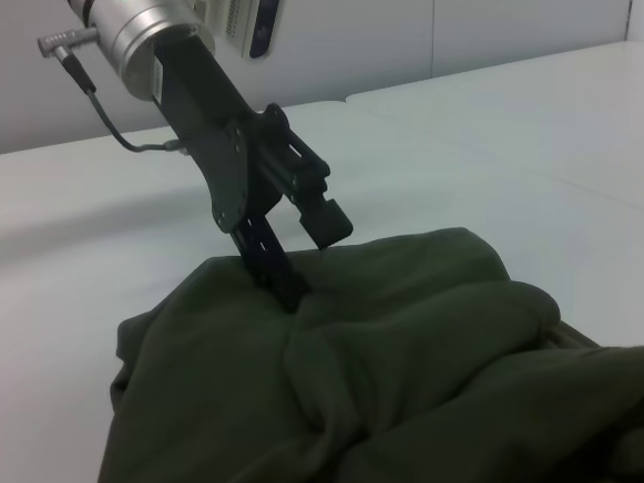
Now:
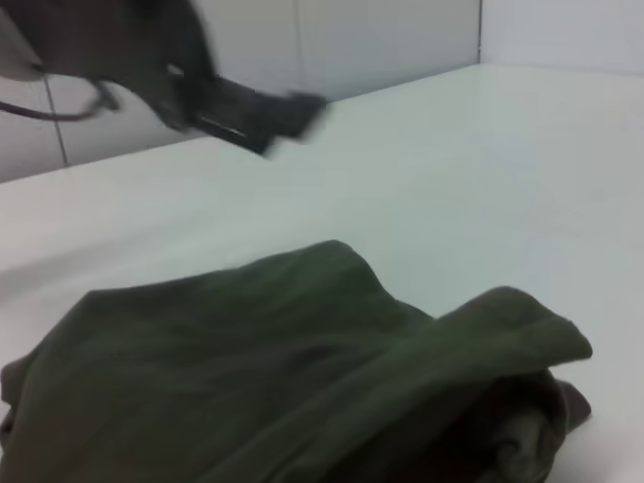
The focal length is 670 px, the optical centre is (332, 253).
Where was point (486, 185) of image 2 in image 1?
[631, 177]
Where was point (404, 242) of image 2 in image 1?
[535, 232]
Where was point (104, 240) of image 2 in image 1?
hidden
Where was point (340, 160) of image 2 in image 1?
[468, 136]
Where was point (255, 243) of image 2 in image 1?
[373, 218]
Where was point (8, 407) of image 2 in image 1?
[122, 363]
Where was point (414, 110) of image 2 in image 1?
[551, 87]
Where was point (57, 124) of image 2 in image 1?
hidden
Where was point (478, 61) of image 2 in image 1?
[625, 38]
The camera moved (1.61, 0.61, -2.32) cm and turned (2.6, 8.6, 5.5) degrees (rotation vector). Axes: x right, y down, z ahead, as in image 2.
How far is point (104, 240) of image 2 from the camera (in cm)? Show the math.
Match in image 1: hidden, so can't triangulate
Depth by eye ≈ 61.3 cm
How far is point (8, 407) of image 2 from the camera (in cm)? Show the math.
Match in image 1: (122, 363)
Lens distortion: small
With the camera's turn undone = (122, 363) rotated by (-2.6, -8.6, -5.5) degrees = (17, 428)
Parallax in y = 428 − 407 = 21 px
Pixels from centre = 428 − 253 = 175 px
Depth = (focal length × move down − pixels from centre × move ahead) / parallax = (670 × 0.61 − 175 × (-2.32)) / 21 = (408.7 − (-406)) / 21 = 814.7 / 21 = 38.8 cm
